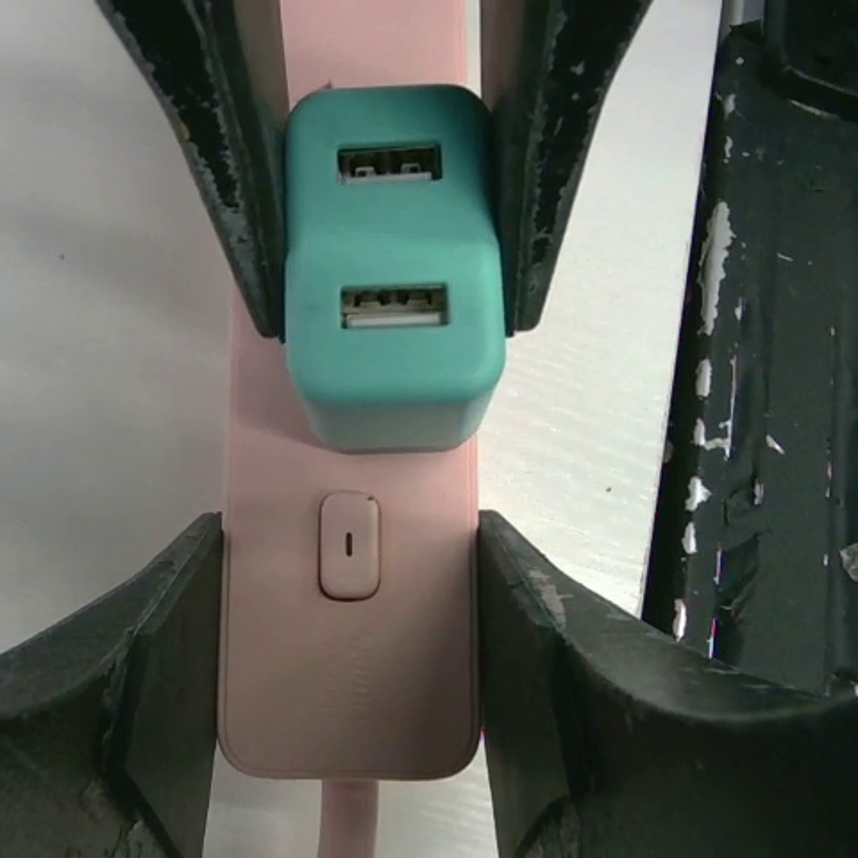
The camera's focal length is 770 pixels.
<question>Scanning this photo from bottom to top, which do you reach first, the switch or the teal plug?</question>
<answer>the switch</answer>
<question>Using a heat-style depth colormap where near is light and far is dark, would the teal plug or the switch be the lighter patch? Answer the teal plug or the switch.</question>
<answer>the teal plug</answer>
